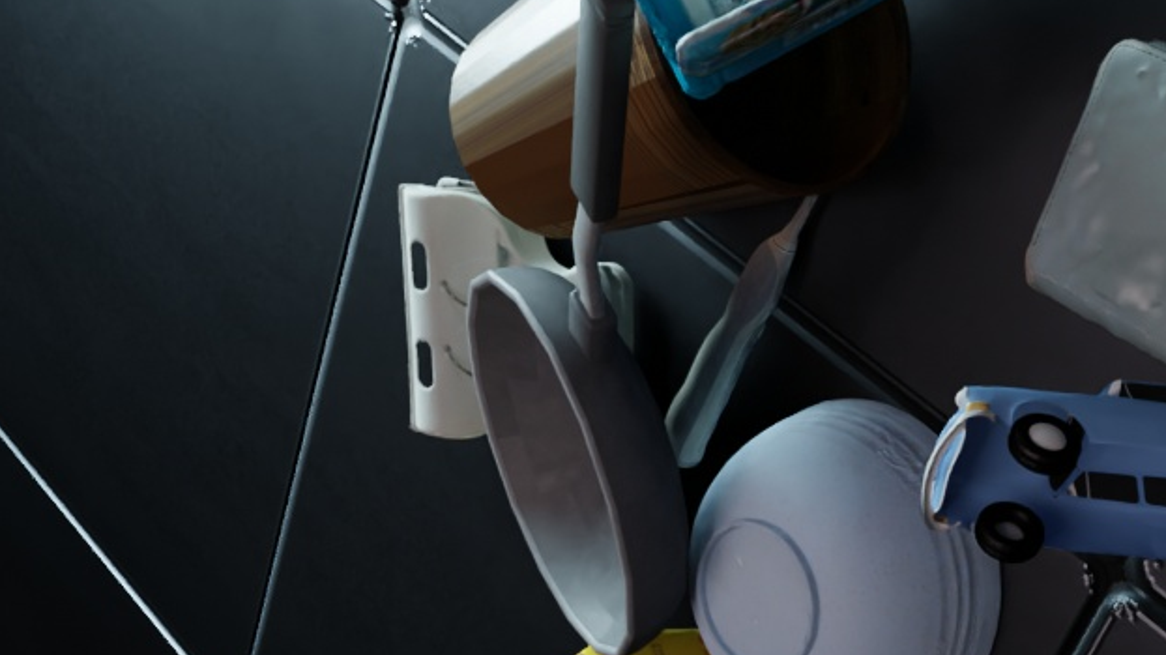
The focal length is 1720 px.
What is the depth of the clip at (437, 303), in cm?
84.7
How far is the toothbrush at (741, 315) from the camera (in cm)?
76.4
